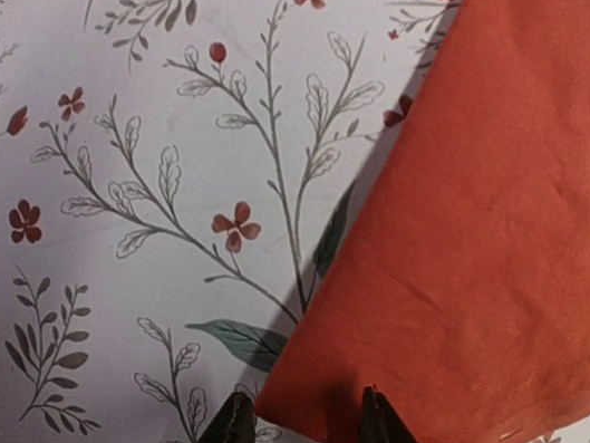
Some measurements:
The underwear @ column 510, row 232 and pixel column 83, row 83: distance, in centimetres? Format: JSON

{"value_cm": 15.2}

Is distance camera to pixel column 397, row 352 smaller than 19 centimetres? Format: JSON

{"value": true}

What's the camera depth reading for the underwear @ column 510, row 232, in centimetres? Format: JSON

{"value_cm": 10.5}

Depth of pixel column 172, row 157 from the viewer, in centimetres? Format: JSON

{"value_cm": 11.4}

In this photo, does pixel column 426, row 169 lie less than 26 centimetres from the point the shot was taken from? Format: JSON

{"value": true}

Find out if pixel column 83, row 83 is farther than 27 centimetres from the camera
Format: JSON

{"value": false}

In this picture, how far from the camera is pixel column 241, row 26, in centimetres? Format: JSON

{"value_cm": 11.6}

